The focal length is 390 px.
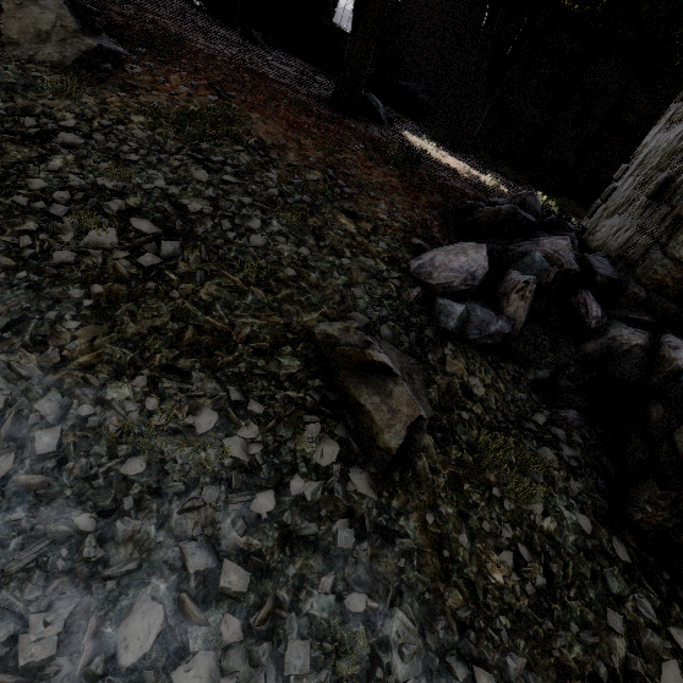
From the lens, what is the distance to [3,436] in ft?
7.31

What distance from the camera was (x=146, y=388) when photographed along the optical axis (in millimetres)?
2757

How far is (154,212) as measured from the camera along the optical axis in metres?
3.89

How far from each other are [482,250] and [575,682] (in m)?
3.91

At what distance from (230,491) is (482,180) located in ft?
28.5

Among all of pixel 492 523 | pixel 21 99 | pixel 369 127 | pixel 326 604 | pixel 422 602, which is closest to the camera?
pixel 326 604

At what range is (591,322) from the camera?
4.47 metres

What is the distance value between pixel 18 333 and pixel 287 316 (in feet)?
6.61

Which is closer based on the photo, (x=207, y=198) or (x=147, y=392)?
(x=147, y=392)

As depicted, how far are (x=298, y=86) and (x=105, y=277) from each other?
6.93 m

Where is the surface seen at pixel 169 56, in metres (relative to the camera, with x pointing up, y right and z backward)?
(4.64, -2.80, -6.06)

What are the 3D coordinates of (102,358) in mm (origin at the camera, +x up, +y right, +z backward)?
(-114, -1726, -2775)

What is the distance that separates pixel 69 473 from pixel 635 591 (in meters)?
4.13

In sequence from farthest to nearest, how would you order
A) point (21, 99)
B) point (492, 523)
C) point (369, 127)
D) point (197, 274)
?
point (369, 127) > point (21, 99) > point (197, 274) > point (492, 523)

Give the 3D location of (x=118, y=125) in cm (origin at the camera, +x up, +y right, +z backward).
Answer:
(264, -273, -457)

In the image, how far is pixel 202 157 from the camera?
468 centimetres

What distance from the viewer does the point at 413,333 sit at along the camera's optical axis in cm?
408

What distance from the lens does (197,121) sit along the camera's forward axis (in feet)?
16.6

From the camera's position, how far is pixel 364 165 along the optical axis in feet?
19.9

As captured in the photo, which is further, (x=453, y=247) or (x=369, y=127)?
(x=369, y=127)

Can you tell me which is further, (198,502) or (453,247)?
(453,247)

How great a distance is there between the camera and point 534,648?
267 centimetres

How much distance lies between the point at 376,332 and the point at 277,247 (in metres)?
1.43
